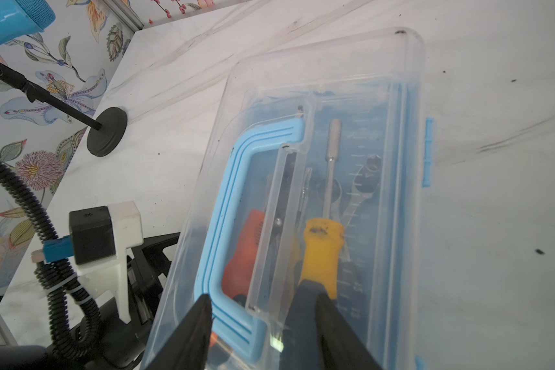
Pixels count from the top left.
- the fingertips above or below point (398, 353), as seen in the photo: above
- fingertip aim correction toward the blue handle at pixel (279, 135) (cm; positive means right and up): 1, 5
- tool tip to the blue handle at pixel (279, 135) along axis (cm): 8
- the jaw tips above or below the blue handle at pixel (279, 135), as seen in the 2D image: below
